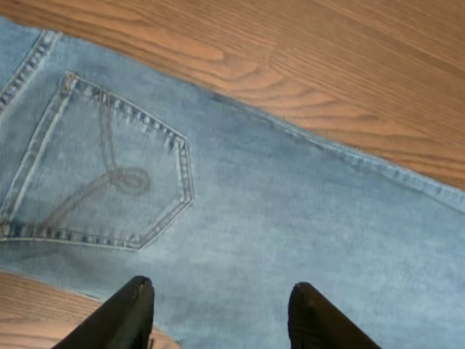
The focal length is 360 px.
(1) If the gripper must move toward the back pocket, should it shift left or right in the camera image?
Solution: Left.
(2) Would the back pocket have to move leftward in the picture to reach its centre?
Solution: No.
